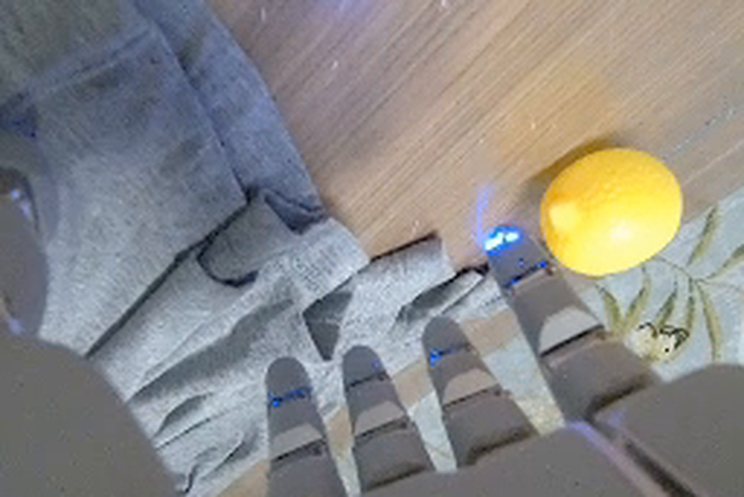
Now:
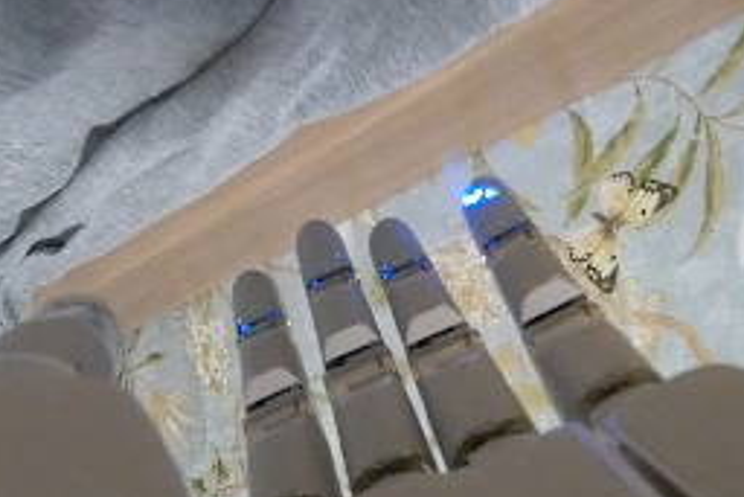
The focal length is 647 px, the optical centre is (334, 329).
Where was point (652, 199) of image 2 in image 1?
[671, 340]
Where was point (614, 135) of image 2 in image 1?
[633, 299]
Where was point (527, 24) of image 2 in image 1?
hidden
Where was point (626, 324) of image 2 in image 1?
hidden
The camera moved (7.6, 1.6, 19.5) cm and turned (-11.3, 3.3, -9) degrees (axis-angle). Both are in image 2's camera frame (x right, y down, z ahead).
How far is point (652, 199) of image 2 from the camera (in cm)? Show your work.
Match in image 1: (671, 340)
Lens distortion: small, but non-square pixels can throw off triangulation
Depth by eye ≈ 46.4 cm
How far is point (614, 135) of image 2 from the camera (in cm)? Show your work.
Match in image 1: (633, 299)
Lens distortion: small, but non-square pixels can throw off triangulation
Depth by eye ≈ 47.5 cm
